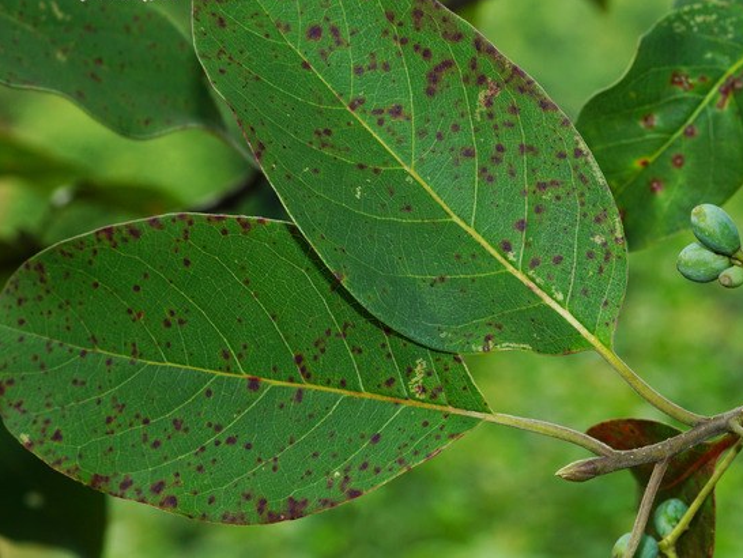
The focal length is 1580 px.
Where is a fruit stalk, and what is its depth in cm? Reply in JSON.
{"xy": [701, 497], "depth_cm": 30.8}
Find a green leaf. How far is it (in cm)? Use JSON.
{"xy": [411, 150], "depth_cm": 32.1}
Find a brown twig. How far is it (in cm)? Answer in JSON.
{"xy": [687, 437], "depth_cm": 30.0}
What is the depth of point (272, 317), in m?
0.329
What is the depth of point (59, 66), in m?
0.407
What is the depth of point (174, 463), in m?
0.324
